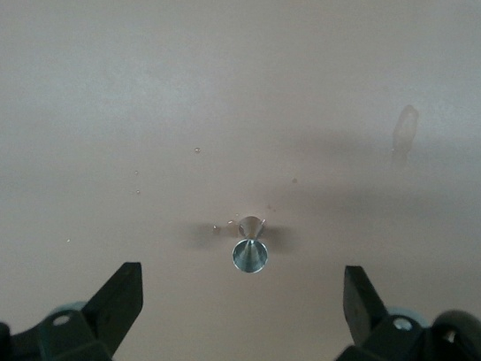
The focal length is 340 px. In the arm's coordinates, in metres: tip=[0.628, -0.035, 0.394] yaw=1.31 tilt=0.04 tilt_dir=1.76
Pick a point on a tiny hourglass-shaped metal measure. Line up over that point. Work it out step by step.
Tiny hourglass-shaped metal measure: pixel (250, 252)
Spot straight below the gripper: (249, 173)
Gap right in the picture ≈ 0.000 m
Gap up in the picture ≈ -0.097 m
Picture right, in the arm's axes = (cos(yaw), sin(yaw)) = (cos(1.31), sin(1.31)) = (0.258, 0.966)
Picture up, in the arm's axes = (-sin(yaw), cos(yaw)) = (-0.966, 0.258)
Move = gap right × picture right + gap up × picture up = 0.000 × (0.258, 0.966) + (-0.097) × (-0.966, 0.258) = (0.094, -0.025) m
Target = tip + move = (0.628, -0.035) + (0.094, -0.025) = (0.722, -0.060) m
Length of the move = √(0.094² + (-0.025)²) = 0.097 m
Lined up before the move (within 0.02 m)? 0.097 ≥ 0.02, so no
